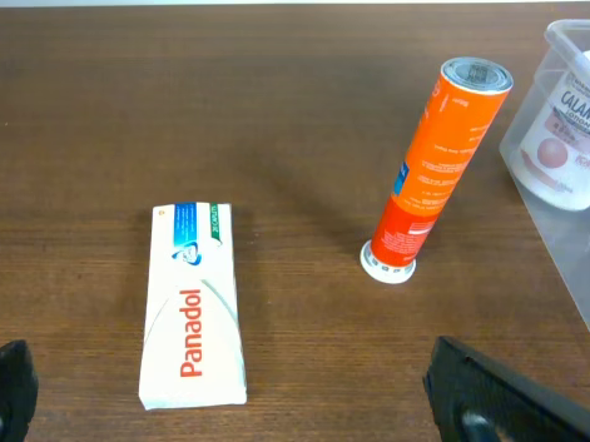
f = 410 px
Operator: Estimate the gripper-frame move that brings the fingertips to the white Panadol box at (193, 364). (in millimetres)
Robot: left by 20, then down by 80, then forward by 76
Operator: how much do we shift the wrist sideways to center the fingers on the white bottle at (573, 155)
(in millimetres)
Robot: right by 224
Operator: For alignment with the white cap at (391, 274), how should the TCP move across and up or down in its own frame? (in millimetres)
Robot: right by 99, then down by 74
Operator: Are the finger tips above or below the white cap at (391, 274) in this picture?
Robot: below
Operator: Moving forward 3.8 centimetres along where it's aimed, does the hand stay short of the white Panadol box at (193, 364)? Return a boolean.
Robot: true
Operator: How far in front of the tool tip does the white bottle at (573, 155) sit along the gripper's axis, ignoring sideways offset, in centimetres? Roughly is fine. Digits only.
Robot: 19
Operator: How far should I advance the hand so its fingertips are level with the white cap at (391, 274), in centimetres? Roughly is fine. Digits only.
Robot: 15
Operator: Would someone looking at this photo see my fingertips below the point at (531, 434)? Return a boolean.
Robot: false
